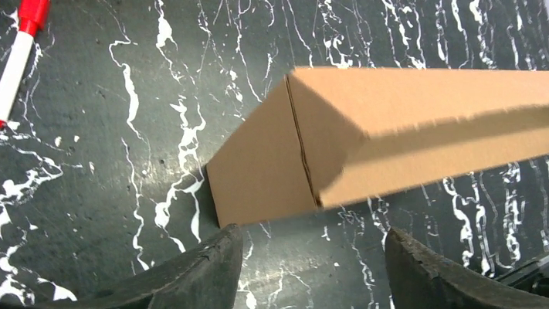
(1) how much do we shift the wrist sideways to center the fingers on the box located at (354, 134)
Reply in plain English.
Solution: About 0.016 m right, I think.
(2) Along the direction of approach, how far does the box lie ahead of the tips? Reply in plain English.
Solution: 0.013 m forward.
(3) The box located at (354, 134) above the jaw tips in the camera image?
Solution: Yes.
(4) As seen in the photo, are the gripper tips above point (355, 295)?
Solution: Yes.
